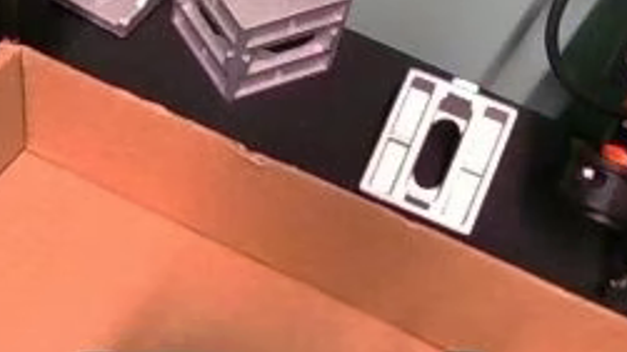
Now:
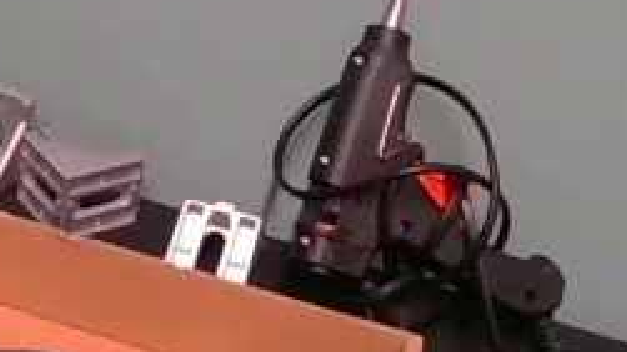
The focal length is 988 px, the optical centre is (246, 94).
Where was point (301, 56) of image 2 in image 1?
out of view
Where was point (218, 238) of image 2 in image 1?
[451, 128]
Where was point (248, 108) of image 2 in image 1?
out of view
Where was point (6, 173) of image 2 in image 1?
out of view
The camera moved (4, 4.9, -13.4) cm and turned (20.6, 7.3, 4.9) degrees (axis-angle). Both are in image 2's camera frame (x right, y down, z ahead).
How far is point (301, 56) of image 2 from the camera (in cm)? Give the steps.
Same point in image 1: out of view, so can't triangulate
Estimated depth ≈ 42.8 cm
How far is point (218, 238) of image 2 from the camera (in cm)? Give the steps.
Same point in image 1: (451, 128)
Lens distortion: small
Without the rotation = (451, 128) rotated by (-20.6, -7.3, -4.9) degrees = (350, 486)
Shift in y = 486 − 238 = 248 px
Pixels from centre = 486 − 94 = 392 px
Depth = (focal length × move down − pixels from centre × move ahead) / shift = (988 × 4.9 − 392 × (-13.4)) / 248 = (4841.2 − (-5252.8)) / 248 = 10094 / 248 = 40.7 cm
